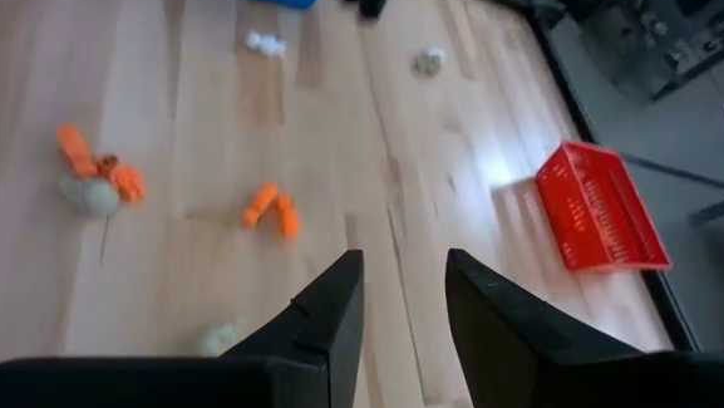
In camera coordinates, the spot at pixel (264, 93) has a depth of 364 millimetres.
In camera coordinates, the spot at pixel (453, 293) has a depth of 97 millimetres.
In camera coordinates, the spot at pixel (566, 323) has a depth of 68 millimetres.
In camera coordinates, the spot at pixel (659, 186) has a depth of 2500 millimetres.
